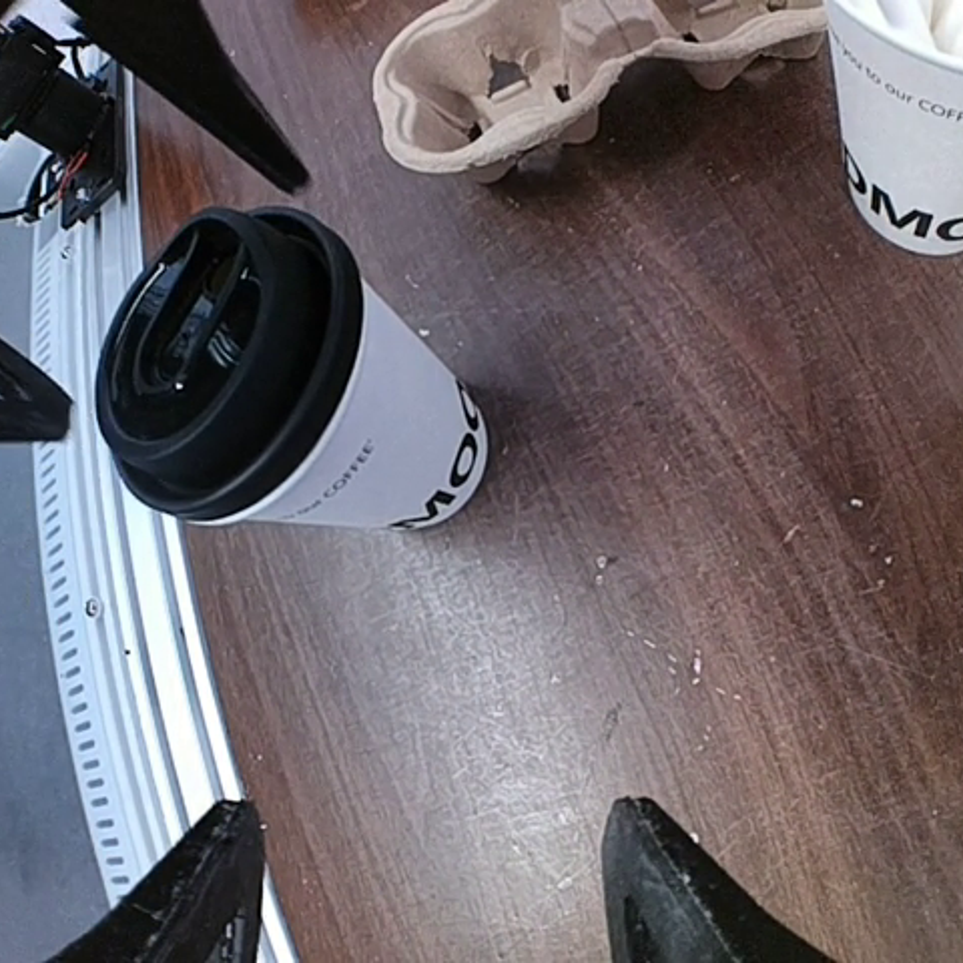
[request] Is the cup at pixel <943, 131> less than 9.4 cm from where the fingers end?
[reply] no
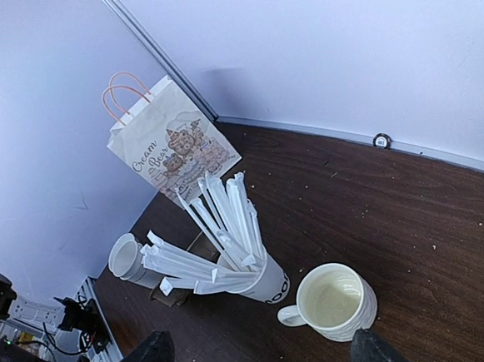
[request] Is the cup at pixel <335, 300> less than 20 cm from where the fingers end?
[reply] no
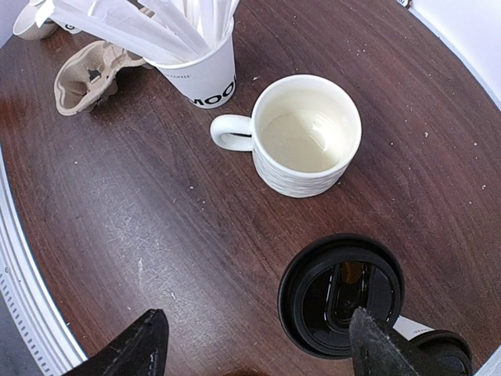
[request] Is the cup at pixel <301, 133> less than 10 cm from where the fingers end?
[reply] no
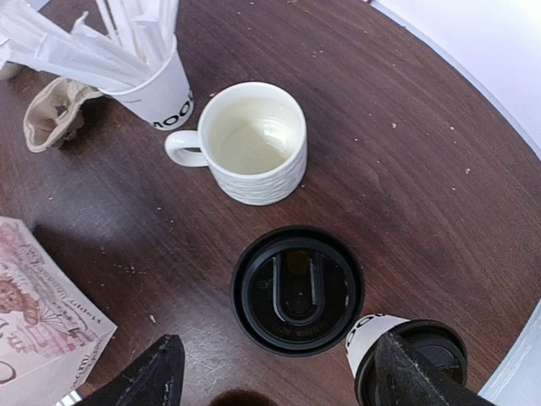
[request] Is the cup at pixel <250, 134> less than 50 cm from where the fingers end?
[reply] yes
